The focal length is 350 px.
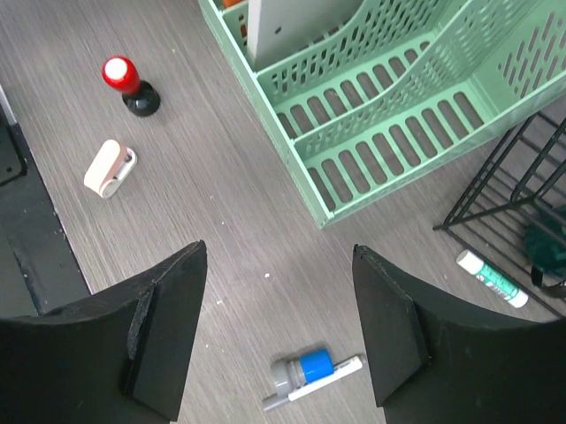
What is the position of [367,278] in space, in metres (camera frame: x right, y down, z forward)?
(0.029, 0.024, 0.122)

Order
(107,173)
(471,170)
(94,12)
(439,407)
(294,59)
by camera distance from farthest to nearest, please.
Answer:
(94,12)
(471,170)
(107,173)
(294,59)
(439,407)

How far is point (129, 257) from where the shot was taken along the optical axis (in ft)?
1.32

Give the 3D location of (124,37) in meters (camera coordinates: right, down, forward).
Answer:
(-0.211, -0.230, 0.451)

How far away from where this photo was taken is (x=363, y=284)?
0.13 m

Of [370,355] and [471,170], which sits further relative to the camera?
[471,170]

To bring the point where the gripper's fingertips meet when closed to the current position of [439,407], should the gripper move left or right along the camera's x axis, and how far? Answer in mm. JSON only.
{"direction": "right", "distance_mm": 35}

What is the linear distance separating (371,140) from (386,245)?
0.416ft

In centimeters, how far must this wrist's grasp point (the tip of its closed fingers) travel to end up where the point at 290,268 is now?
25.5

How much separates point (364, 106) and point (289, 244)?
17.2 cm

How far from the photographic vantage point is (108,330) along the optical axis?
0.222ft

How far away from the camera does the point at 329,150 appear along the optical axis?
1.371ft

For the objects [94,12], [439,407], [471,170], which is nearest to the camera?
[439,407]

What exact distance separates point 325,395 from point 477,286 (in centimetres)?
21.2

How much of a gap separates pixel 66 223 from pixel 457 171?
474 mm

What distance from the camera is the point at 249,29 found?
318mm

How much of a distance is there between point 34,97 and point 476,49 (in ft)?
1.71

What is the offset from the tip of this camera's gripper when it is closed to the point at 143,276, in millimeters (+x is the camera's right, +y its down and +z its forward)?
(-39, 1, -47)

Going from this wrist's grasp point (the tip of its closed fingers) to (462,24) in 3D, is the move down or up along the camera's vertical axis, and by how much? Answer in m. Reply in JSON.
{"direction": "up", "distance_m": 0.166}

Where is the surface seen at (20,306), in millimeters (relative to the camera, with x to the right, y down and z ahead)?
(-302, 108, 392)

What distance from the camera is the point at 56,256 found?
1.323 ft

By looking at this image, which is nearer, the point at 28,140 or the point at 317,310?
the point at 317,310

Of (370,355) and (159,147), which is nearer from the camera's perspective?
(370,355)

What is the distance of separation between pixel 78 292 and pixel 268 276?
0.723 ft

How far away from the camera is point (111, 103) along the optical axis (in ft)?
1.43

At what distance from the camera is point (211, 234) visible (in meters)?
0.41

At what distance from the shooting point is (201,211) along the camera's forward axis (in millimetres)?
412
